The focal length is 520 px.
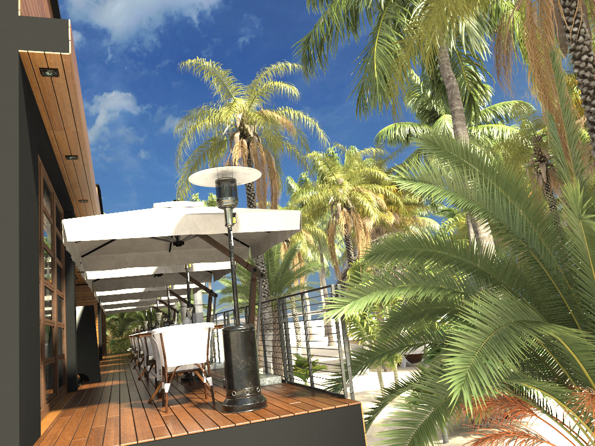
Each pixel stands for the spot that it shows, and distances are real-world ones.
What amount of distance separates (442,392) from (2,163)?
12.1ft

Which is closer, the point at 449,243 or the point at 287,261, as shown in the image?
the point at 449,243

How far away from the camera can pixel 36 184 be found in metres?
4.67

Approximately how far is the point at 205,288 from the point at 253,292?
3.41 metres

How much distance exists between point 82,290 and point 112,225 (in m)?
17.2

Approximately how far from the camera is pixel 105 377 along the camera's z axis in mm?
10091

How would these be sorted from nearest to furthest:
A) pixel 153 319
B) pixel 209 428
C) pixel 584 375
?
pixel 209 428 < pixel 584 375 < pixel 153 319

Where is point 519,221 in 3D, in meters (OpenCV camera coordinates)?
(2.03, 0.08, 4.71)

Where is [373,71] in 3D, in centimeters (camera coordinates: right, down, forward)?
(191, -358, 1298)

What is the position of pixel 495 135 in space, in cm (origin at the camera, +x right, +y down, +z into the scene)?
(1037, -406, 2693)

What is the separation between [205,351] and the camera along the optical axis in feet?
16.8

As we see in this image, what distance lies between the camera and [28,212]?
4.17 metres

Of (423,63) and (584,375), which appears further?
(423,63)

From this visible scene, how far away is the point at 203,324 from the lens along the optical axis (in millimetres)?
5055

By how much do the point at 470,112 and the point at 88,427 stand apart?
13467mm

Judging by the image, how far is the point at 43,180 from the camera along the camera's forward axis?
20.8 feet

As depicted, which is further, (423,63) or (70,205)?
(423,63)

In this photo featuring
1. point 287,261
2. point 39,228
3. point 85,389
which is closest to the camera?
point 39,228

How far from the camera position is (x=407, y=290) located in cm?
456

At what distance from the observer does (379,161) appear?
33.3 metres

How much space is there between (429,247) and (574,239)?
186cm

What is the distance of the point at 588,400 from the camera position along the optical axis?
4078 mm

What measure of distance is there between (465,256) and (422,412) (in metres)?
2.21
